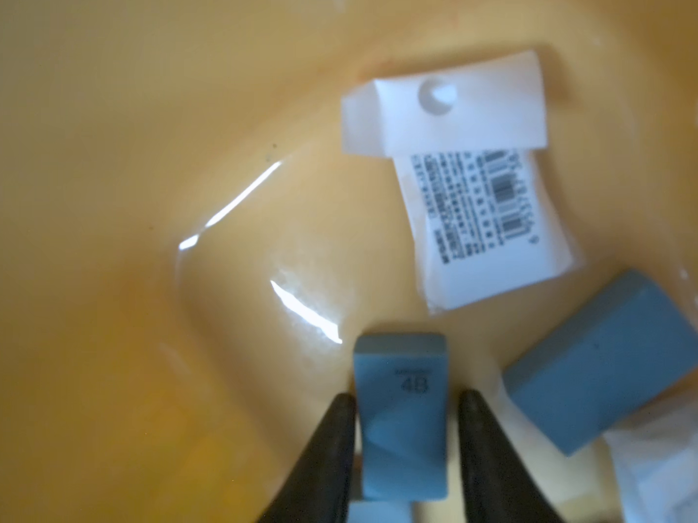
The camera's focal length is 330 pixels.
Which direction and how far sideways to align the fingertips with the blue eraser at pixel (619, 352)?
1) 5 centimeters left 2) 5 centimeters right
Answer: 2
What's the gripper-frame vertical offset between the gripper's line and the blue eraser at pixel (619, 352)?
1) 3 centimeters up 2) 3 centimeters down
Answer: 1
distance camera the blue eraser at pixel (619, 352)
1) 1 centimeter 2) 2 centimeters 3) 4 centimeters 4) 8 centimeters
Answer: 4
